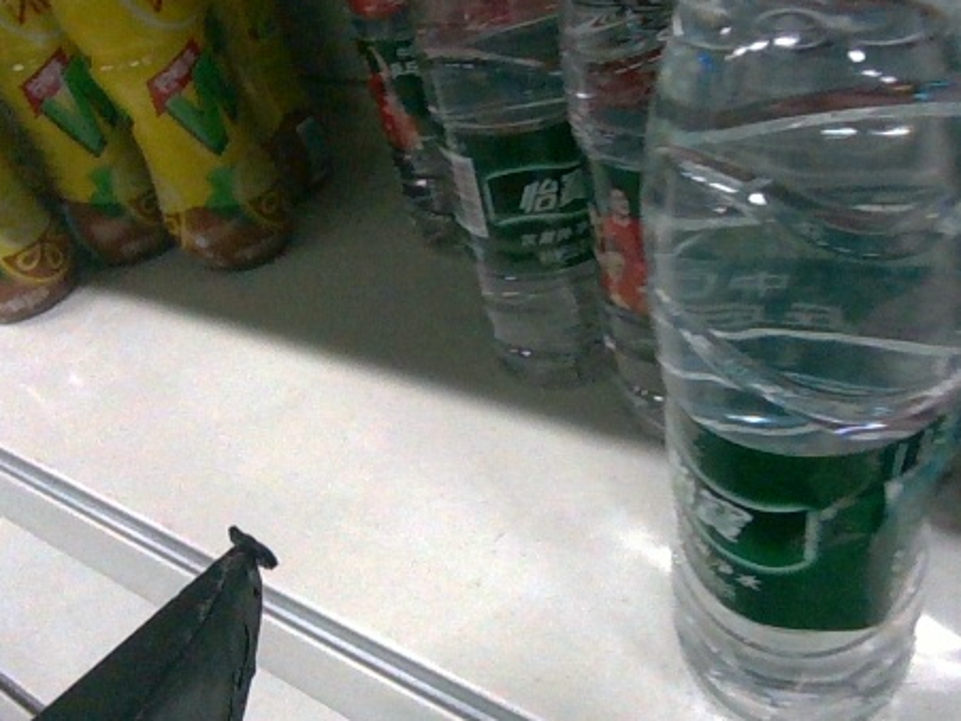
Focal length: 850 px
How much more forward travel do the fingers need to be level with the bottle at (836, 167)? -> 0.046 m
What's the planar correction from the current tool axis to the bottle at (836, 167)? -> Right by 0.036 m; up by 0.034 m
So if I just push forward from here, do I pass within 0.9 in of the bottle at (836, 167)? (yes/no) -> No
